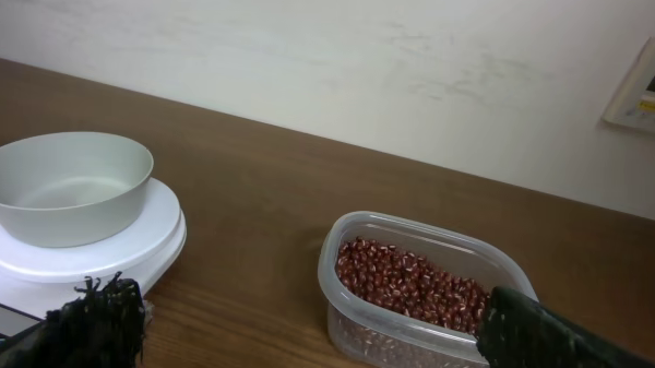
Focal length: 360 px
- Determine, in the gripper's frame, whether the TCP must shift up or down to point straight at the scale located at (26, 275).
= down
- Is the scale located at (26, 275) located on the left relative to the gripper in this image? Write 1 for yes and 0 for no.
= 1
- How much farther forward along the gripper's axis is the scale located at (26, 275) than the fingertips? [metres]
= 0.119
